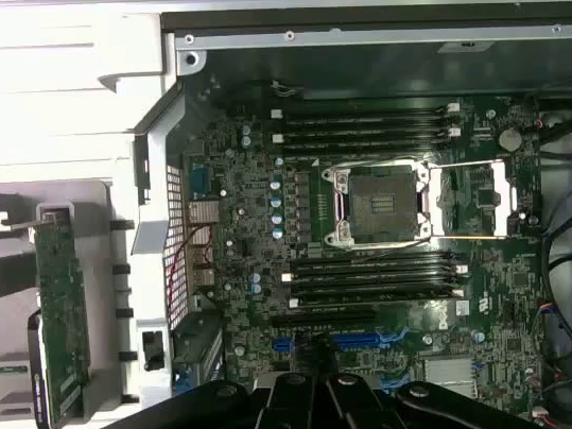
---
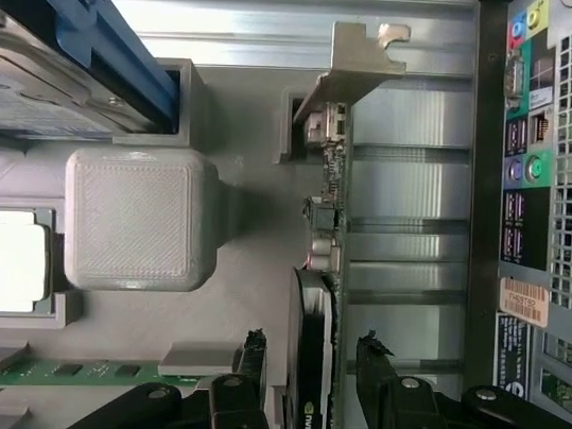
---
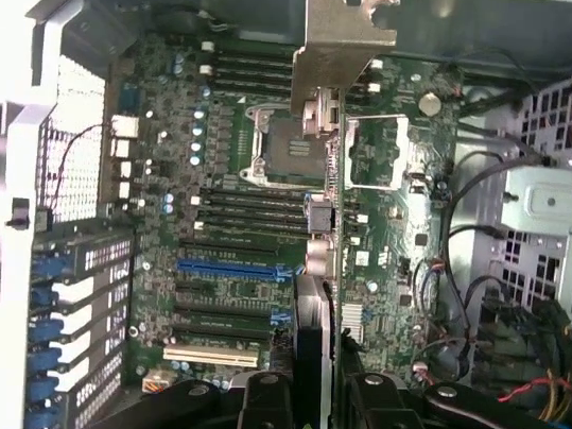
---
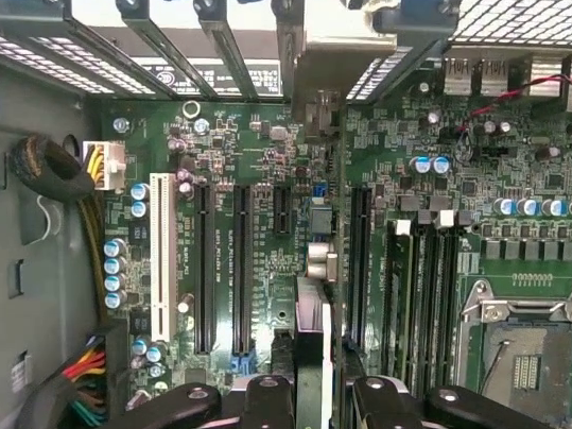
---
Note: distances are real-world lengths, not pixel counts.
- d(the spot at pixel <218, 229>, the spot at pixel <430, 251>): 4.4 in.
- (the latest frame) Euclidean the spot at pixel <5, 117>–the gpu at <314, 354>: 5.6 in.
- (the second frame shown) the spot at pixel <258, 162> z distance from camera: 8.8 in.
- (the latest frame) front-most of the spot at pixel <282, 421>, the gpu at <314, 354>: The spot at pixel <282, 421>.
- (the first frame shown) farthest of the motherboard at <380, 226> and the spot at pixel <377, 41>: The motherboard at <380, 226>.
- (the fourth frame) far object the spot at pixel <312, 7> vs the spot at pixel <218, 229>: The spot at pixel <218, 229>.
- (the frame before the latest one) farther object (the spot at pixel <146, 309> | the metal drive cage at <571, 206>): The spot at pixel <146, 309>.
